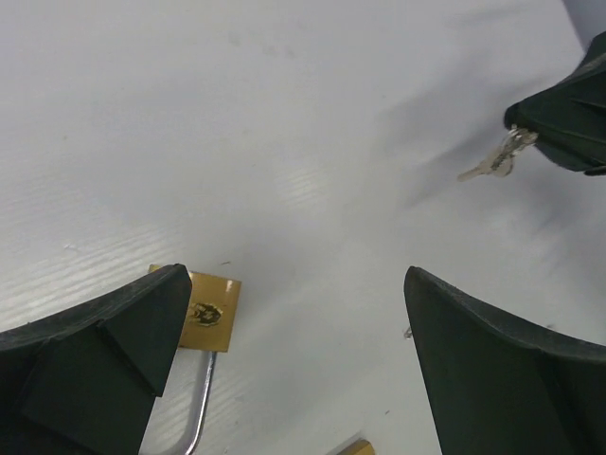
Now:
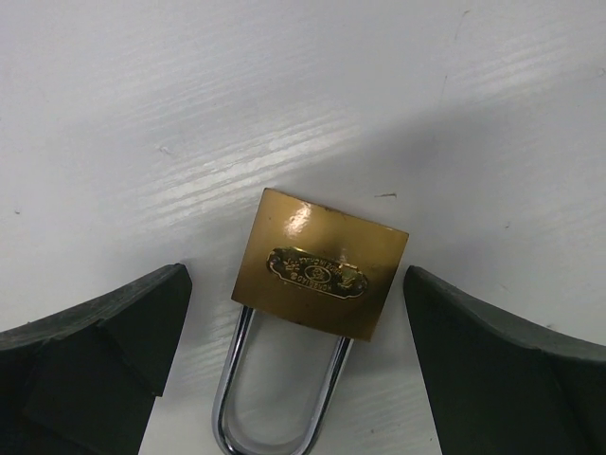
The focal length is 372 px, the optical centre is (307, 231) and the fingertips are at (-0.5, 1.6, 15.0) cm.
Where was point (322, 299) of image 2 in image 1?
[195, 327]
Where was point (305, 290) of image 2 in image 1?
[183, 324]
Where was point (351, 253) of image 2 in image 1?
[209, 296]
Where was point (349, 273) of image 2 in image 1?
[209, 309]
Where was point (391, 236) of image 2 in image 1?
[231, 284]
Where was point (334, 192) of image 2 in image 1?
[194, 264]
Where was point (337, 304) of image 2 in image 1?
[205, 330]
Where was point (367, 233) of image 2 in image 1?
[217, 283]
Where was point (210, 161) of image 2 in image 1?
[107, 252]
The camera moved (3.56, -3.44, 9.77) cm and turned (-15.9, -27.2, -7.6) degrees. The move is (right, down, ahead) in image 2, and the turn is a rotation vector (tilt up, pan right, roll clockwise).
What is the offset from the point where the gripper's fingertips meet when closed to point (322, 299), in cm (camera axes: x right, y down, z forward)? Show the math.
Same point in image 1: (195, 327)
Lens distortion: small
With the camera's turn undone = (195, 327) rotated by (15.9, 27.2, 7.6) degrees = (372, 216)
Disparity in y = 216 - 299 = -83 px
Pixels from centre = 216 - 231 = -15 px
Depth = (focal length × move down - pixels from centre × move ahead) / disparity = (372 × (-3.44) - (-15) × 9.77) / (-83) = (-1279.68 - (-146.55)) / (-83) = -1133.13 / (-83) = 13.7 cm
Right of the camera = (x - centre x) × depth / focal length = (322 - 307) × 13.7 / 372 = 0.6 cm
Down from the camera = (y - centre y) × depth / focal length = (299 - 231) × 13.7 / 372 = 2.5 cm
Offset = (right, down, depth) - fingertips = (0.6, 2.5, 13.7) - (-0.5, 1.6, 15.0) = (1.1, 0.9, -1.3) cm
Between the fingers? yes
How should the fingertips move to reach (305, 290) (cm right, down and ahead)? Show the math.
Same point in image 1: (183, 324)
Lens distortion: small
With the camera's turn undone = (183, 324) rotated by (15.9, 27.2, 7.6) degrees = (362, 211)
Disparity in y = 211 - 290 = -79 px
Pixels from centre = 211 - 231 = -20 px
Depth = (focal length × move down - pixels from centre × move ahead) / disparity = (372 × (-3.44) - (-20) × 9.77) / (-79) = (-1279.68 - (-195.4)) / (-79) = -1084.28 / (-79) = 13.7 cm
Right of the camera = (x - centre x) × depth / focal length = (305 - 307) × 13.7 / 372 = -0.1 cm
Down from the camera = (y - centre y) × depth / focal length = (290 - 231) × 13.7 / 372 = 2.2 cm
Offset = (right, down, depth) - fingertips = (-0.1, 2.2, 13.7) - (-0.5, 1.6, 15.0) = (0.4, 0.6, -1.3) cm
Between the fingers? yes
